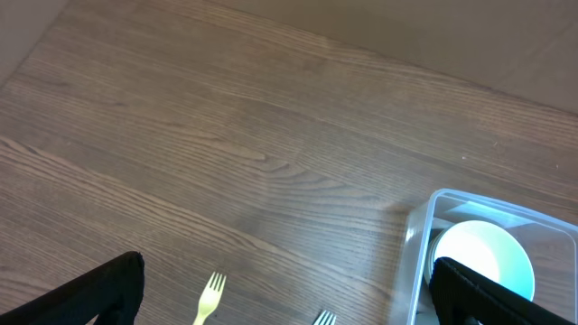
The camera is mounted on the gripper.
The fork @ (209, 299) sits 35 centimetres from the gripper's fingertips.
From the lens, the container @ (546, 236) is about 36 centimetres away.
To reach the container, the hand has to go right.
